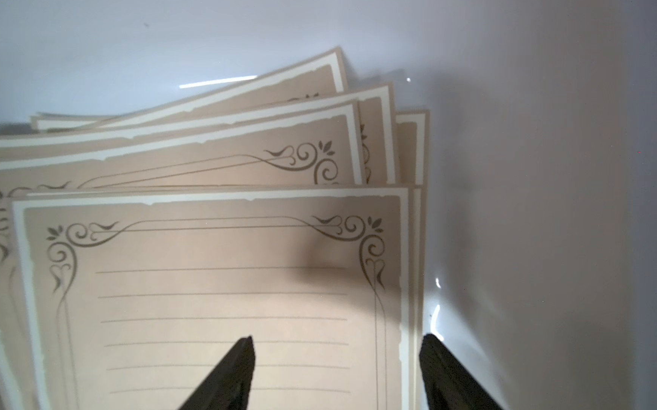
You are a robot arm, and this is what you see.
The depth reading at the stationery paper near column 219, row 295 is 125 millimeters.
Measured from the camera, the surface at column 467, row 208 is 115 millimeters away.
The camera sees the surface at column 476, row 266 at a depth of 118 millimeters.
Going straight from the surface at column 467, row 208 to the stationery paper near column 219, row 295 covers 124 millimeters.
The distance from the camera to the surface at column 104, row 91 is 117 millimeters.
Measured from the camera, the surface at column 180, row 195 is 120 millimeters away.
